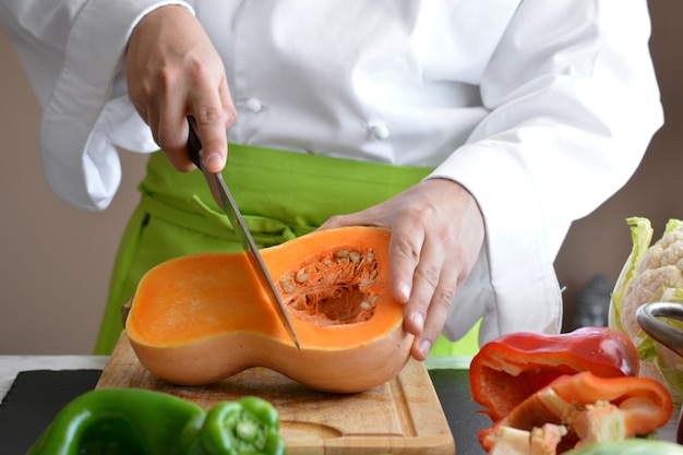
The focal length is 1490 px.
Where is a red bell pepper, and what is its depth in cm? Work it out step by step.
Location: (546, 364)
Opposite edges: (469, 380), (631, 343)
Size in the image = √((631 − 469)² + (380 − 343)²) = 166 px
True size ≈ 12.4 cm
Depth = focal length × true size ÷ size in the image = 1490 × 12.4 ÷ 166 = 111.3 cm
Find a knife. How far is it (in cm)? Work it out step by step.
Location: (238, 225)
Opposite edges: (188, 118), (299, 349)
Size in the image = √((299 − 188)² + (349 − 118)²) = 256 px
True size ≈ 21.1 cm
Depth = focal length × true size ÷ size in the image = 1490 × 21.1 ÷ 256 = 122.8 cm
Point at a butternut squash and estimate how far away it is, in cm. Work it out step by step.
Location: (248, 325)
Opposite edges: (126, 323), (403, 308)
Size in the image = √((403 − 126)² + (323 − 308)²) = 277 px
True size ≈ 22.8 cm
Depth = focal length × true size ÷ size in the image = 1490 × 22.8 ÷ 277 = 122.6 cm
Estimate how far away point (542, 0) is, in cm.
151.6
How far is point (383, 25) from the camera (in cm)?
149.0
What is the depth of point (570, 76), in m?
1.488
